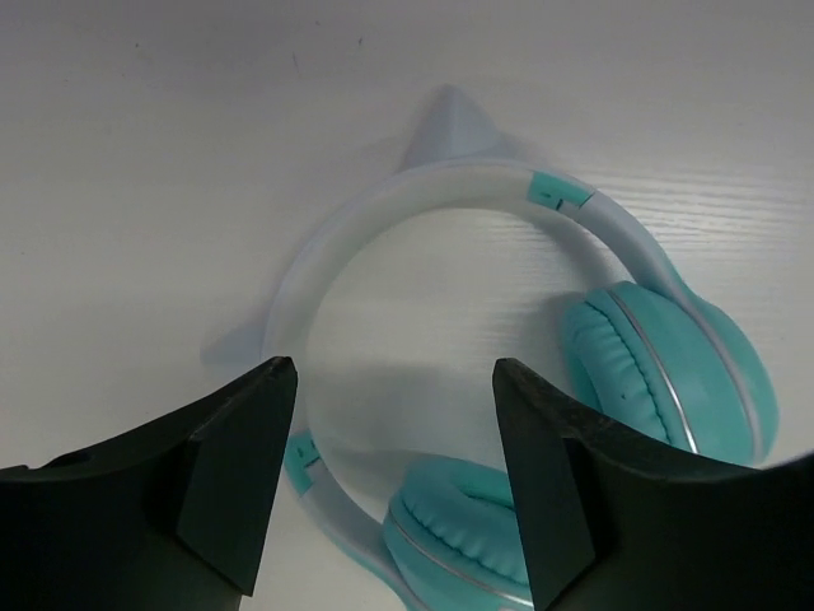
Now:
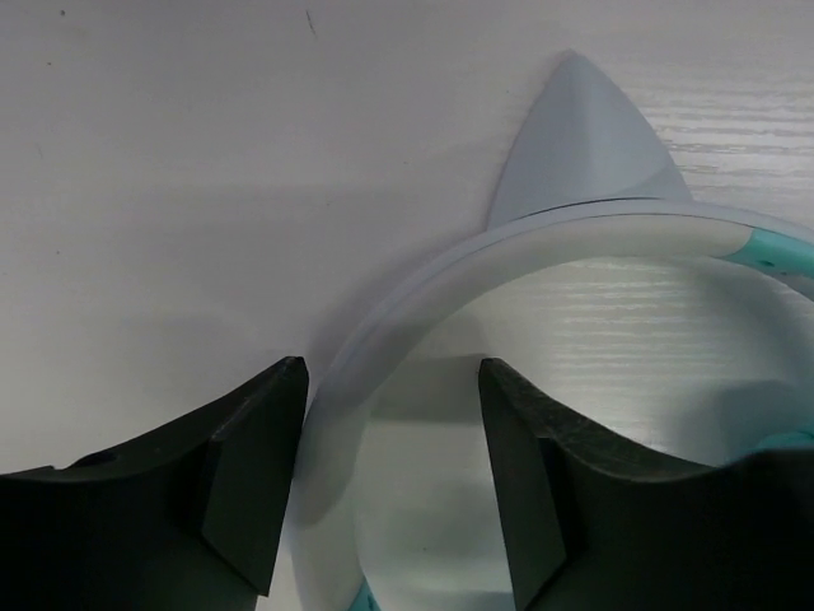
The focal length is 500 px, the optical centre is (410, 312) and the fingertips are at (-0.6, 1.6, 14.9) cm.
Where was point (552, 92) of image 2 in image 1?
[437, 108]
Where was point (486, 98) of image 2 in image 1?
[397, 111]
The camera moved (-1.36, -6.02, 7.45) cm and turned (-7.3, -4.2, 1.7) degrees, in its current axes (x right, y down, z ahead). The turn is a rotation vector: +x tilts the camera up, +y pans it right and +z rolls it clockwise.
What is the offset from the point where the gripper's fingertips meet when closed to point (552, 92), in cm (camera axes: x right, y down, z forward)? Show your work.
In image 1: (437, 108)
Lens distortion: small
Without the rotation = (437, 108) rotated by (7.3, 4.2, -1.7) degrees = (469, 26)
Disparity in x = 469 − 552 = -83 px
Pixels from centre = 469 − 410 = 59 px
Depth = (focal length × move right − pixels from centre × move ahead) / disparity = (500 × (-1.36) − 59 × 7.45) / (-83) = (-680 − 439.55) / (-83) = -1119.55 / (-83) = 13.5 cm
Right of the camera = (x − centre x) × depth / focal length = (552 − 410) × 13.5 / 500 = 3.8 cm
Down from the camera = (y − centre y) × depth / focal length = (92 − 312) × 13.5 / 500 = -5.9 cm
Offset = (right, down, depth) − fingertips = (3.8, -5.9, 13.5) − (-0.6, 1.6, 14.9) = (4.4, -7.5, -1.4) cm
Is that point where the fingertips would close? no
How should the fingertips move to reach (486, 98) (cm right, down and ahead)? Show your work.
In image 1: (397, 111)
Lens distortion: small
Without the rotation = (397, 111) rotated by (7.3, 4.2, -1.7) degrees = (427, 32)
Disparity in y = 32 − 98 = -66 px
Pixels from centre = 32 − 312 = -280 px
Depth = (focal length × move down − pixels from centre × move ahead) / disparity = (500 × (-6.02) − (-280) × 7.45) / (-66) = (-3010 − (-2086)) / (-66) = -924 / (-66) = 14.0 cm
Right of the camera = (x − centre x) × depth / focal length = (486 − 410) × 14.0 / 500 = 2.1 cm
Down from the camera = (y − centre y) × depth / focal length = (98 − 312) × 14.0 / 500 = -6.0 cm
Offset = (right, down, depth) − fingertips = (2.1, -6.0, 14.0) − (-0.6, 1.6, 14.9) = (2.7, -7.6, -0.9) cm
Is that point where the fingertips would close? no
